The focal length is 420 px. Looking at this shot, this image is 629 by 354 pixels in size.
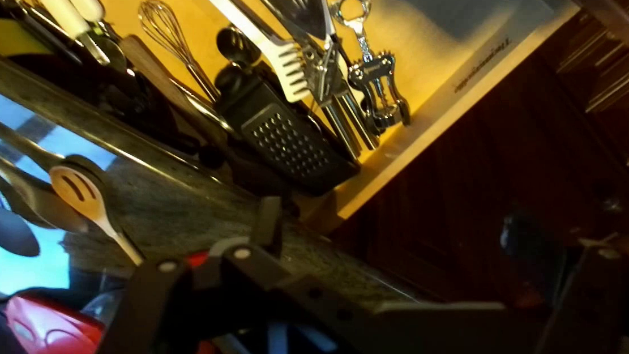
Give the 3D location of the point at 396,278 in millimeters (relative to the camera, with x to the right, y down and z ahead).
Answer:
(116, 144, 590)

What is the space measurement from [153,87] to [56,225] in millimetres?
219

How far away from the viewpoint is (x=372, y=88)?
0.543m

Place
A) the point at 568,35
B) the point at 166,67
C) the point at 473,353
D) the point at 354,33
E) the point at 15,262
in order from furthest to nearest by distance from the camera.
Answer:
the point at 568,35 > the point at 15,262 > the point at 166,67 > the point at 354,33 > the point at 473,353

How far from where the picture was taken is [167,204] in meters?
0.506

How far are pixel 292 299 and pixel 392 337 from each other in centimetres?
2.3

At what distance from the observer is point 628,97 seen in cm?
70.9

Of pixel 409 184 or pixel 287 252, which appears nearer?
pixel 287 252

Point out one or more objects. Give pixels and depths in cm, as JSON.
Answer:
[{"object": "black grater", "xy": [292, 141], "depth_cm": 56.7}, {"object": "open drawer", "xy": [490, 61], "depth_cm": 46.5}]

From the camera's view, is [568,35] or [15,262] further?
[568,35]

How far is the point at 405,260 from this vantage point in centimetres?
69.0

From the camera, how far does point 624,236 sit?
618mm

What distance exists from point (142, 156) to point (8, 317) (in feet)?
1.049

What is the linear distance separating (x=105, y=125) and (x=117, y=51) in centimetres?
13.5

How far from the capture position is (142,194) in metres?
0.499

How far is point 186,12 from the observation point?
51.8 cm

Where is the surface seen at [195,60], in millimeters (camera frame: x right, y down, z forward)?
(-161, -158, 559)

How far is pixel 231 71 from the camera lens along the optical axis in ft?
1.723
